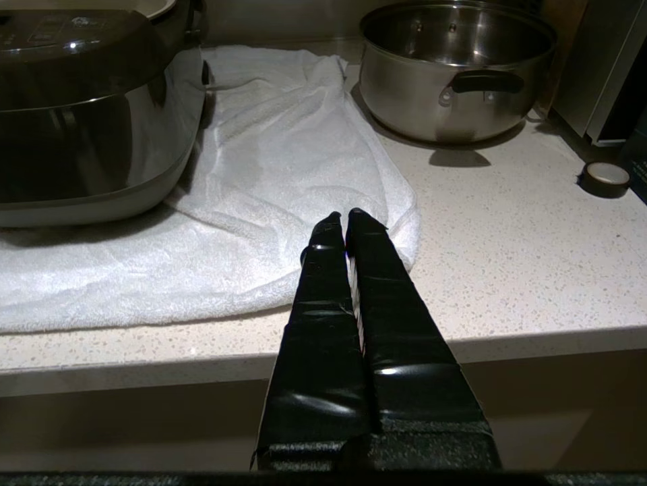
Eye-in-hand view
<question>Need the camera-distance difference: point (606, 91) minus point (24, 173). [centimetres] Roughly is fine.</question>
<answer>About 16 centimetres further away.</answer>
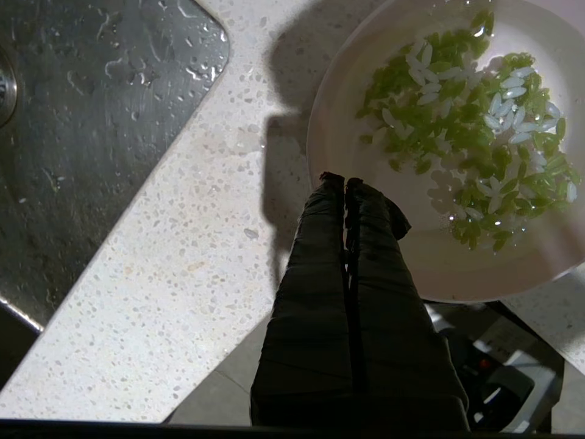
<question>Need the camera-distance difference: point (284, 235) minus point (442, 122). [centimetres] Roughly is fine.</question>
<answer>About 4 centimetres further away.</answer>
